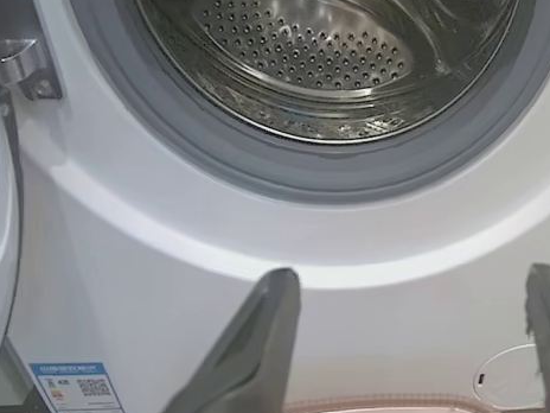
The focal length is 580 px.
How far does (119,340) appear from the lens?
1.918ft

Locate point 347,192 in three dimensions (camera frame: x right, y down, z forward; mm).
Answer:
(60, -12, 488)

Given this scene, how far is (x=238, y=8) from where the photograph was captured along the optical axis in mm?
790

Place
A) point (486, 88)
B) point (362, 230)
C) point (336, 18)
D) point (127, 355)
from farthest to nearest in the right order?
point (336, 18) → point (127, 355) → point (362, 230) → point (486, 88)

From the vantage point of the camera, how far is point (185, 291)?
1.776 ft

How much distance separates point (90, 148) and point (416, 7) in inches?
18.57

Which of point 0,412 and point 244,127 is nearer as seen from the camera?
point 244,127

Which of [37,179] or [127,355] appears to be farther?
[127,355]

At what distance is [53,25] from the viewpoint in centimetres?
43.0

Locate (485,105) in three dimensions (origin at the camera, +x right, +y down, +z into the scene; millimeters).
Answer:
(158, -79, 428)

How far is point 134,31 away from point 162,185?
0.122 metres

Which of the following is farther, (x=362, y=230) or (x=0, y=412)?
(x=0, y=412)

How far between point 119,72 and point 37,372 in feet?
1.078

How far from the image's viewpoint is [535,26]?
1.266ft

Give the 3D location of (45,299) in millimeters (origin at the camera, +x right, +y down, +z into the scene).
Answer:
(-190, 80, 560)

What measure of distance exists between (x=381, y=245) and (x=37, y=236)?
10.76 inches

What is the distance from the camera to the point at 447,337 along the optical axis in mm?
554

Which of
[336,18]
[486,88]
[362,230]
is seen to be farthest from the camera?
[336,18]

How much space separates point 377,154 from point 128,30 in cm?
20.1

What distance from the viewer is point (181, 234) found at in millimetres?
520

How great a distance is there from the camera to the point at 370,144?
1.607 ft

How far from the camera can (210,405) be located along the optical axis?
3.27 inches

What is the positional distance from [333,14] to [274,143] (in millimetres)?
358
